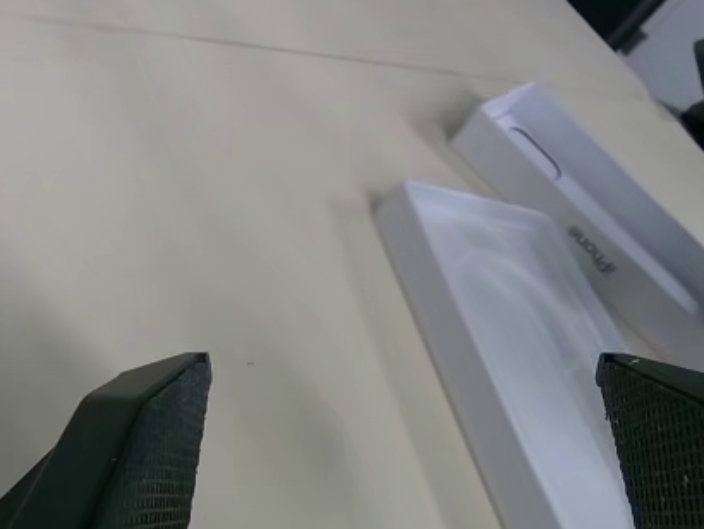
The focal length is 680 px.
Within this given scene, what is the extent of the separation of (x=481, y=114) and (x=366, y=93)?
0.199ft

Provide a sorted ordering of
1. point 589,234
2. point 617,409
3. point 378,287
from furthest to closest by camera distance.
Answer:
point 589,234 > point 378,287 > point 617,409

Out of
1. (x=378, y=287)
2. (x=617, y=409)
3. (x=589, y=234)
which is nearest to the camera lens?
(x=617, y=409)

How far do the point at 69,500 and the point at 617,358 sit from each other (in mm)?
77

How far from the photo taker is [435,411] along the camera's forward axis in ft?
0.733

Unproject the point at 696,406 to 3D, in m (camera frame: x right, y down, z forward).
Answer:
(0.039, 0.016, 0.075)

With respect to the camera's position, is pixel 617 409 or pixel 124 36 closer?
pixel 617 409

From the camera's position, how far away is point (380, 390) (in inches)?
8.48

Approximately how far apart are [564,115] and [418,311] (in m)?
0.230

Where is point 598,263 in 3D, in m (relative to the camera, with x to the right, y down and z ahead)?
(0.127, 0.000, 0.349)

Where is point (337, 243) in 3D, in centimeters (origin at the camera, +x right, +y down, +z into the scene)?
(-0.6, -0.8, 25.4)

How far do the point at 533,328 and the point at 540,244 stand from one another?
0.218ft

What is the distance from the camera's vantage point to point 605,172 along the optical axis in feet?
1.358

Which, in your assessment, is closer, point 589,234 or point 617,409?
point 617,409

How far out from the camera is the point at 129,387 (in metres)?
0.081

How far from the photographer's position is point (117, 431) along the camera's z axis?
6.9cm

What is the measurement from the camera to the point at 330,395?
0.662 feet

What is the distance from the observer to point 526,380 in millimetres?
259

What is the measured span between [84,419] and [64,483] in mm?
10

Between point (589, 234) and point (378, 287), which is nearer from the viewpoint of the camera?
point (378, 287)

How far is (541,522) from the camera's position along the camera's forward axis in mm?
203

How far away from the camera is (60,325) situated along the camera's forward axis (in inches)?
6.47

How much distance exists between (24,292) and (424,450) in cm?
12.4
